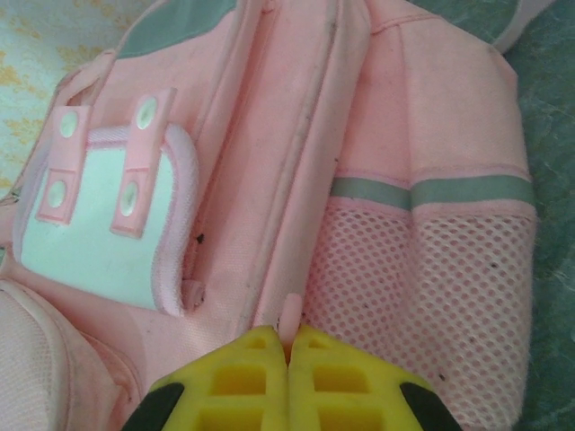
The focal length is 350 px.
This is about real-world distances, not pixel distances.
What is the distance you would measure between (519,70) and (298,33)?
4.86 inches

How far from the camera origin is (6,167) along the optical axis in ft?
1.62

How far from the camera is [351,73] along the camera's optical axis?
143mm

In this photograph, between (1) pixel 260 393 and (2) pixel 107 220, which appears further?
(2) pixel 107 220

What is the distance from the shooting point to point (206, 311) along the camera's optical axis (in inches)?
4.78

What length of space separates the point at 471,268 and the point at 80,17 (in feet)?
1.27

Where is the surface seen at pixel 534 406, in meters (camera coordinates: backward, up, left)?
(-0.139, -0.077, -0.097)

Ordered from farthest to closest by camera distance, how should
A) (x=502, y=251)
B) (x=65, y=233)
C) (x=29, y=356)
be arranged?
(x=65, y=233)
(x=29, y=356)
(x=502, y=251)

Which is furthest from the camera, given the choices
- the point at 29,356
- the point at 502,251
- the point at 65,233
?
the point at 65,233

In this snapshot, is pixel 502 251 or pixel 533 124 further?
pixel 533 124

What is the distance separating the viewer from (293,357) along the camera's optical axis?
0.238 ft

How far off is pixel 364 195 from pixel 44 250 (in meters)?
0.15

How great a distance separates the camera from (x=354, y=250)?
0.13m

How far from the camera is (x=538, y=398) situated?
13.9cm

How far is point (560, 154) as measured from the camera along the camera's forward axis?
0.16m

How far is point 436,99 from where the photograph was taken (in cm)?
13.2

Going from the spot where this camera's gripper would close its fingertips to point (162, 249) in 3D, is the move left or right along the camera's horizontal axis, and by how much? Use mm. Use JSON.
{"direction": "left", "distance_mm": 46}

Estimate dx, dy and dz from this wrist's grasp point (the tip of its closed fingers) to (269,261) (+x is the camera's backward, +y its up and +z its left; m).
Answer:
(-0.023, 0.019, 0.007)

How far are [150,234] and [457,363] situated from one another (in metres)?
0.11

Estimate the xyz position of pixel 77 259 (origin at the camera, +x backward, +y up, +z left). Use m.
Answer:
(-0.150, -0.020, 0.092)

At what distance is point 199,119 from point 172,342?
0.08m

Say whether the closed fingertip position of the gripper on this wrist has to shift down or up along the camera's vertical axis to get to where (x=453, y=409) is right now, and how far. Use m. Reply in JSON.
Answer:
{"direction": "down", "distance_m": 0.023}

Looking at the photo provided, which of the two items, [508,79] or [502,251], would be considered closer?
[502,251]

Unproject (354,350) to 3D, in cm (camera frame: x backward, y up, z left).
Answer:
(-7.6, -3.0, -1.4)

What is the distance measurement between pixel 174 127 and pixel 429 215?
0.318 feet

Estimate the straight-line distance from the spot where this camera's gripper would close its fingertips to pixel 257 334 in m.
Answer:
0.01

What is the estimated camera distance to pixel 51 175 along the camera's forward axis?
0.17 meters
